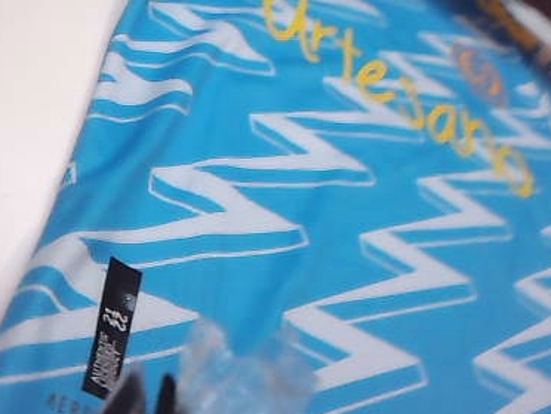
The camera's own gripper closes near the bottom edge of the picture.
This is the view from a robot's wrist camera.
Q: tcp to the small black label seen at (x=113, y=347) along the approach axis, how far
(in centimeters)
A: 11.3 cm forward.
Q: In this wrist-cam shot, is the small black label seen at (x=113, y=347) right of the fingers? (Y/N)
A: N
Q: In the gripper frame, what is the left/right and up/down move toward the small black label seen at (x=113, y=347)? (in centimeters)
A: 3.0 cm left; 11.1 cm down.
